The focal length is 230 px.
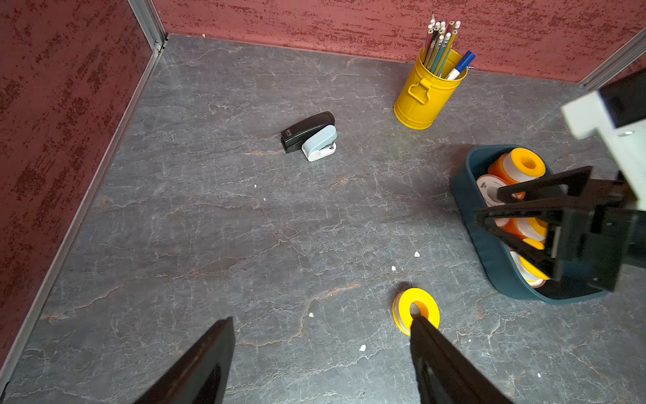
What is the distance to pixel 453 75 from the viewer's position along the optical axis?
41.6 centimetres

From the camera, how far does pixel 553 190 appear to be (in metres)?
0.259

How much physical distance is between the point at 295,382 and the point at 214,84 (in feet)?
1.697

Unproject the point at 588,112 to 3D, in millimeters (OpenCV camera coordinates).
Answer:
(201, -61, 169)

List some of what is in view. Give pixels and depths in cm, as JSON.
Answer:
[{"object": "box", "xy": [469, 196], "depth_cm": 37.7}, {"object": "table", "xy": [244, 226], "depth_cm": 35.5}]

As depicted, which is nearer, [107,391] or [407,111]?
[107,391]

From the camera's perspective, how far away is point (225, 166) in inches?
15.60

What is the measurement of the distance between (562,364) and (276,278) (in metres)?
0.430

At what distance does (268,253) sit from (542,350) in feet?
1.391

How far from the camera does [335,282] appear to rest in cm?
33.6

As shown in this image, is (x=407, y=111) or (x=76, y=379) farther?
(x=407, y=111)

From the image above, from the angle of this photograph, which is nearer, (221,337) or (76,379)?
(221,337)

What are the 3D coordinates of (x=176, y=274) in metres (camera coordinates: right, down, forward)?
(-0.199, 0.097, 0.315)

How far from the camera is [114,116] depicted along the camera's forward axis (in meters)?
0.452

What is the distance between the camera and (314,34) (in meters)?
0.565

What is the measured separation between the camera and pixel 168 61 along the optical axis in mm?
487

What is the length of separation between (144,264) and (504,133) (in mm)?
734

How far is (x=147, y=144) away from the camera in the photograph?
0.396 meters
